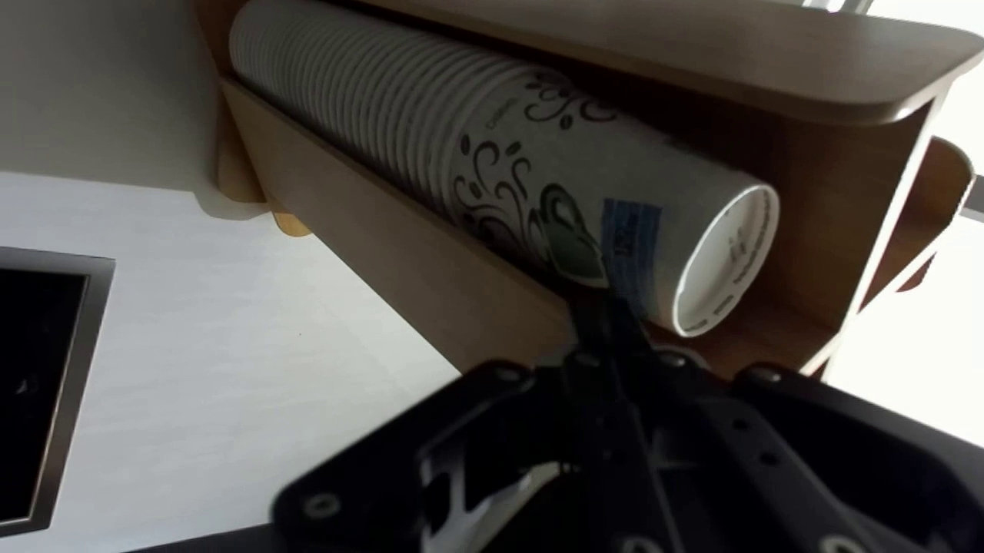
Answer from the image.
(1) With fingers that open to 90 millimetres, is the white paper cup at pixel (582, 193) narrow enough for the gripper to close around it? Return a boolean.
Solution: True
(2) Which way does the wooden holder at pixel (729, 75) have to go in the picture to reach the white paper cup? Up or down?
Solution: Down.
(3) Without touching the camera, which way should the wooden holder at pixel (729, 75) be moved sideways so that it's centred horizontally in the frame?
Solution: Left.
